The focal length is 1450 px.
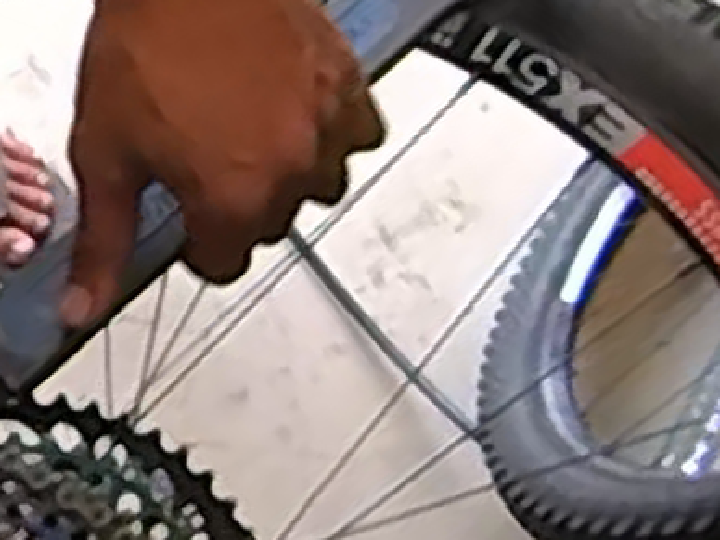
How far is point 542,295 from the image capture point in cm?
119.2

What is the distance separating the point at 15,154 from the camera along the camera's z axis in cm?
128.5

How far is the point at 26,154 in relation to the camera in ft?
4.215

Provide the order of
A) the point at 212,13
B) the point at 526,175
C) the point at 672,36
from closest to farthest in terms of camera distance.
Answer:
the point at 212,13
the point at 672,36
the point at 526,175

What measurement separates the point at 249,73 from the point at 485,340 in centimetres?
76.8

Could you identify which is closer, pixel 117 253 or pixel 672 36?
pixel 117 253

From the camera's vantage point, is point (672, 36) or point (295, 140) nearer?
point (295, 140)

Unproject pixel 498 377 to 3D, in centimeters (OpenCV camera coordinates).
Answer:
(11.0, 8.6, 117.5)

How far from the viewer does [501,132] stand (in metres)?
1.321

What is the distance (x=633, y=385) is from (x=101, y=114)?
0.916 meters

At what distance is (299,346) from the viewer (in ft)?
4.249

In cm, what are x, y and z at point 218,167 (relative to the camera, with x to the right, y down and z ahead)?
(-4.7, -3.4, 48.0)

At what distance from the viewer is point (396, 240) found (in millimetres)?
1317

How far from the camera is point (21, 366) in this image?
50.7cm

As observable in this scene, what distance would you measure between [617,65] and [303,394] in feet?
2.504

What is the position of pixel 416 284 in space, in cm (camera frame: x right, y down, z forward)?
(5.1, 1.3, 131.2)

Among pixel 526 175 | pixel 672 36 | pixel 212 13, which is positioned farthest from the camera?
pixel 526 175

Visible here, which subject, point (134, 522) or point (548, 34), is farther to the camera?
point (548, 34)

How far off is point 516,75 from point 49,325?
210 mm

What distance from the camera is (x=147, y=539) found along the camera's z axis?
0.487 metres

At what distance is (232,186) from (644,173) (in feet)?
0.561

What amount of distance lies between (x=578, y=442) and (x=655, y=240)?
348 millimetres

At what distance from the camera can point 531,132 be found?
130.7 cm
